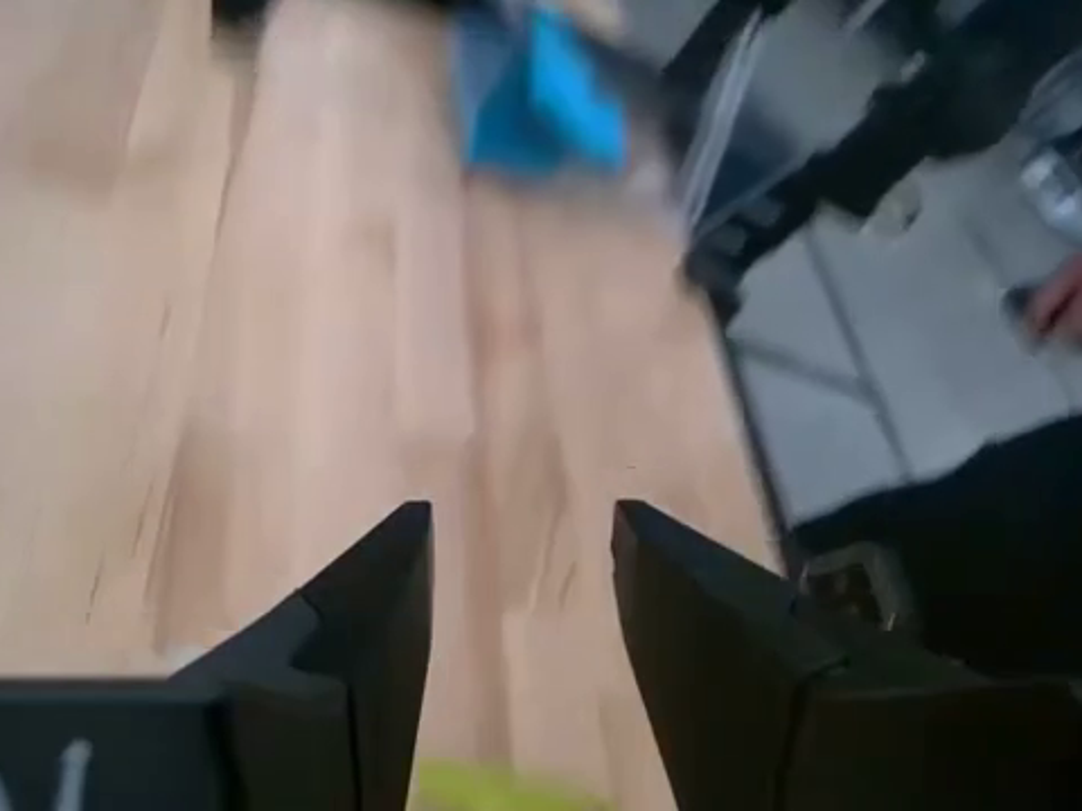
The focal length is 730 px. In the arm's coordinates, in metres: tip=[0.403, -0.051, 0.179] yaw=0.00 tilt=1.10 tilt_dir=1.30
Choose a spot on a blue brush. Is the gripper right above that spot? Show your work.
Blue brush: pixel (542, 120)
Spot straight below the gripper: (236, 782)
Error right in the picture ~ 0.104 m
Error up in the picture ~ 0.385 m
Picture right, in the arm's axes = (cos(yaw), sin(yaw)) = (cos(0.00), sin(0.00)) = (1.000, 0.000)
Picture up, in the arm's axes = (-sin(yaw), cos(yaw)) = (0.000, 1.000)
Move = error right * picture right + error up * picture up = 0.104 * (1.000, 0.000) + 0.385 * (0.000, 1.000) = (0.104, 0.385) m
New position = tip + move = (0.403, -0.051) + (0.104, 0.385) = (0.507, 0.334) m
Length of the move = sqrt(0.104**2 + 0.385**2) = 0.399 m
Lined up (within 0.02 m)? 0.399 >= 0.02, so no
